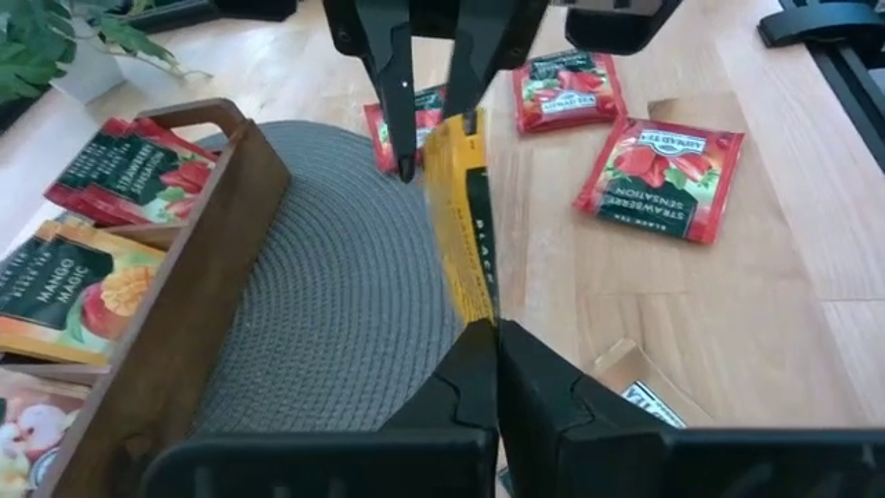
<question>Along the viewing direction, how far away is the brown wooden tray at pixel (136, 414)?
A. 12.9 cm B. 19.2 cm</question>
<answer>B. 19.2 cm</answer>
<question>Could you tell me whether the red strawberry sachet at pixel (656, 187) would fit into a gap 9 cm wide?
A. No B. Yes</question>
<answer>B. Yes</answer>
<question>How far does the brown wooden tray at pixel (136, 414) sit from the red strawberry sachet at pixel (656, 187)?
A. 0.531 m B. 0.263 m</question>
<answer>B. 0.263 m</answer>
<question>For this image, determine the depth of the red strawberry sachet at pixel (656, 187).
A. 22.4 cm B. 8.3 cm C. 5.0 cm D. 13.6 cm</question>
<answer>A. 22.4 cm</answer>
